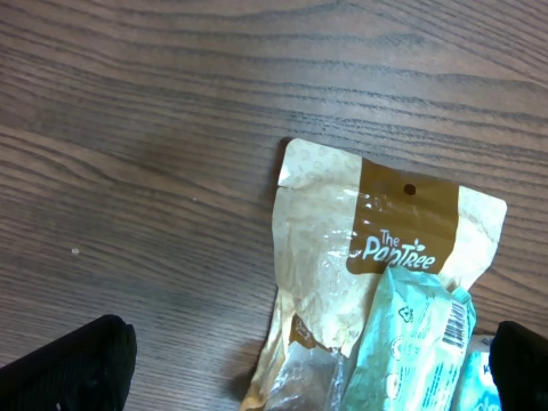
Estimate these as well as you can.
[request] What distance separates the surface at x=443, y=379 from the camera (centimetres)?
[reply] approx. 20.2 centimetres
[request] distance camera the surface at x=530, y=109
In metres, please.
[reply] approx. 0.220 metres
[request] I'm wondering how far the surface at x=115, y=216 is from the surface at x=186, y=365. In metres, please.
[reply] approx. 0.107 metres
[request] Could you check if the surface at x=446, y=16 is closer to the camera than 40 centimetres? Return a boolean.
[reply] true
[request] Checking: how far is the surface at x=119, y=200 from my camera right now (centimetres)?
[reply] approx. 22.3 centimetres
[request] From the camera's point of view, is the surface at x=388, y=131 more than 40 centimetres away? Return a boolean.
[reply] false
